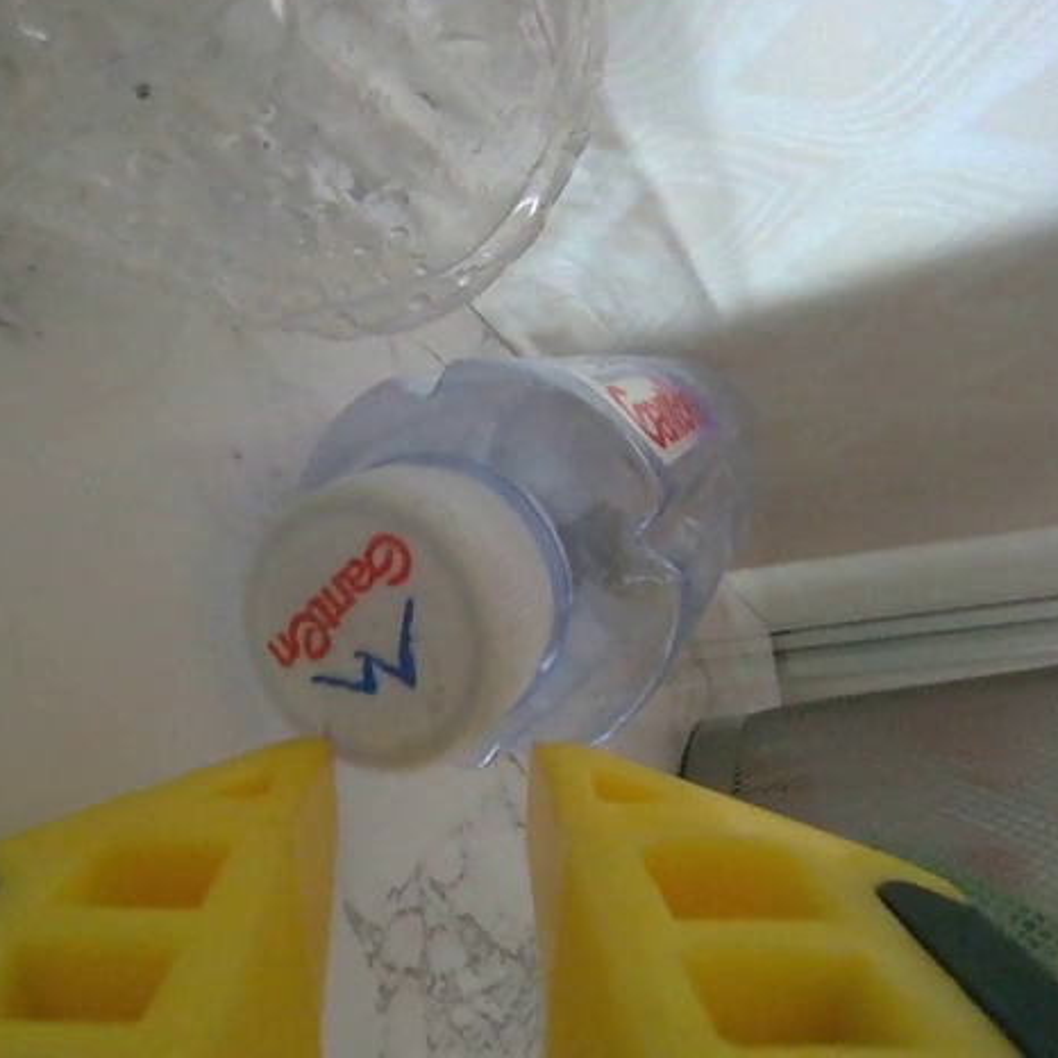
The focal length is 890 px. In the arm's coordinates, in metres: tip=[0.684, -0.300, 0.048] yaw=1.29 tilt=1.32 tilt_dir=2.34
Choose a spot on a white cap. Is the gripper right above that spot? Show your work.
White cap: at (398, 593)
Going straight down, the gripper lands at: (432, 786)
Error right in the picture: about -0.015 m
Error up in the picture: about 0.015 m
Picture right, in the arm's axes = (cos(yaw), sin(yaw)) = (cos(1.29), sin(1.29)) = (0.277, 0.961)
Picture up, in the arm's axes = (-sin(yaw), cos(yaw)) = (-0.961, 0.277)
Move = error right * picture right + error up * picture up = -0.015 * (0.277, 0.961) + 0.015 * (-0.961, 0.277) = (-0.019, -0.010) m
Goal = tip + move = (0.684, -0.300) + (-0.019, -0.010) = (0.665, -0.310) m
Distance to move = sqrt((-0.019)^2 + (-0.010)^2) = 0.021 m
Lined up (within 0.02 m)? 0.021 >= 0.02, so no
